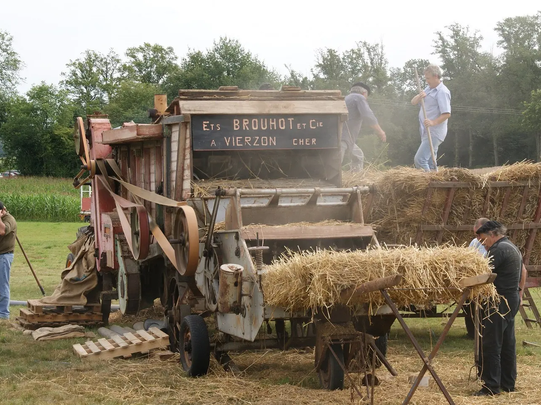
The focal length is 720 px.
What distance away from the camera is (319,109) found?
9161 millimetres

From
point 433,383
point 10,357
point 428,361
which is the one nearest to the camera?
point 428,361

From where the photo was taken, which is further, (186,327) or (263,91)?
(263,91)

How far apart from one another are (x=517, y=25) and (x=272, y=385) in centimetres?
7343

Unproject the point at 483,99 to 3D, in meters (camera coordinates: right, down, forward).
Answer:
(20.24, -9.86, 68.00)

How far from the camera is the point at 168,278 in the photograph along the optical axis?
9.70 metres

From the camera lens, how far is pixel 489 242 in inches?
280

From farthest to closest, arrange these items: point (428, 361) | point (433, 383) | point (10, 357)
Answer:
point (10, 357) > point (433, 383) > point (428, 361)

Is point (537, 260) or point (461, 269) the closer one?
point (461, 269)

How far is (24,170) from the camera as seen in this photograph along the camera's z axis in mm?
67894

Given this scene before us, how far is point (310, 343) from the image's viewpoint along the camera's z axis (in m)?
7.31

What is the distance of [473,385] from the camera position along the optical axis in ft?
23.9

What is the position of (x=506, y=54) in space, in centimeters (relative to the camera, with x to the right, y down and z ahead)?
(2387, -1502, 7196)

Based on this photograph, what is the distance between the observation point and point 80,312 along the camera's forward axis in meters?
11.5

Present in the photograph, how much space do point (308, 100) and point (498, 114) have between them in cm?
6224

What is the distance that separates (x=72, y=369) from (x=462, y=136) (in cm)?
6570

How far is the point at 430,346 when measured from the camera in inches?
376

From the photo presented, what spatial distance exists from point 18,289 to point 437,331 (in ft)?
30.2

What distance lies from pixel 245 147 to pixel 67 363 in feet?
10.9

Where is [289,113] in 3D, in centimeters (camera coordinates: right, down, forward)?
(24, -112, 910)

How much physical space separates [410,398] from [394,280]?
4.68ft

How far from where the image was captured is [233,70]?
208ft

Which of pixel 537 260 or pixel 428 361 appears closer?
pixel 428 361
